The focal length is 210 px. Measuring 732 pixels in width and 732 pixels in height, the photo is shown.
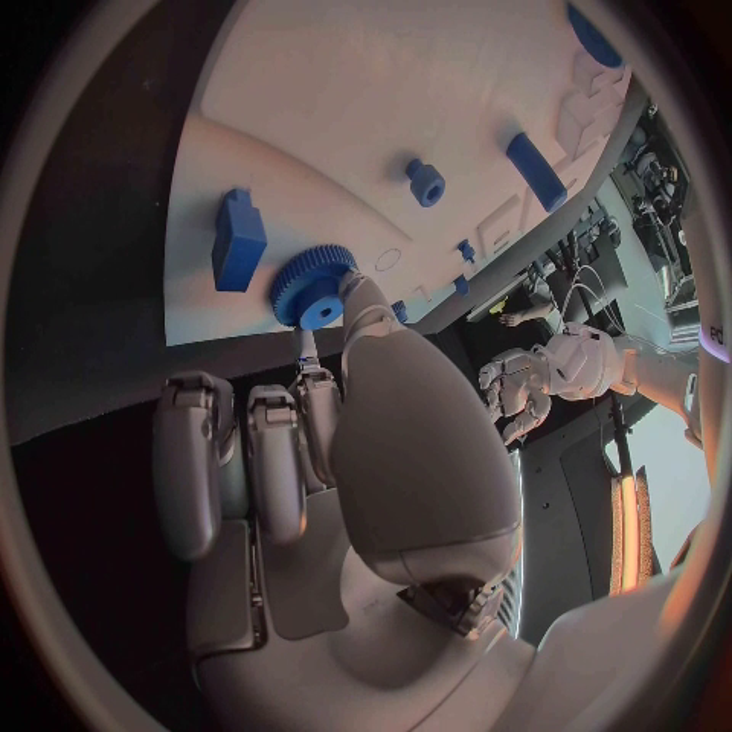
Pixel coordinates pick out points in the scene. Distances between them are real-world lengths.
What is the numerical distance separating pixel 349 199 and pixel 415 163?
1.34 inches

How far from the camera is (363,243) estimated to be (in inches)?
4.87

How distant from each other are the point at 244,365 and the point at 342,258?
14.7 cm

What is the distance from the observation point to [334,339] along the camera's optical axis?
0.889ft

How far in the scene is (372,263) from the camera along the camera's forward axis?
5.88 inches

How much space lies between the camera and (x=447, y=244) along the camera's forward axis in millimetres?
177

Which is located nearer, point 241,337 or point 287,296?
point 287,296

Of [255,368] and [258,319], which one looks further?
[255,368]

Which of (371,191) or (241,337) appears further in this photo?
(241,337)

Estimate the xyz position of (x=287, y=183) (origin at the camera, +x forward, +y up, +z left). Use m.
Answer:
(0.067, 0.058, 0.029)

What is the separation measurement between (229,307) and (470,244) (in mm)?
237

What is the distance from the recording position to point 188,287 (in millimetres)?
80

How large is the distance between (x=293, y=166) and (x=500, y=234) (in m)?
0.235

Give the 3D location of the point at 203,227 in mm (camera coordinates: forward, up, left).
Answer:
(62, 44, 63)

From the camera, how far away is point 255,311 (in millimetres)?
127

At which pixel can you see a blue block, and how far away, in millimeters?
(237,237), 50 millimeters

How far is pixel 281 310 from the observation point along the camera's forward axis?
0.383 feet

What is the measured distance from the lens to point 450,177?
89 mm
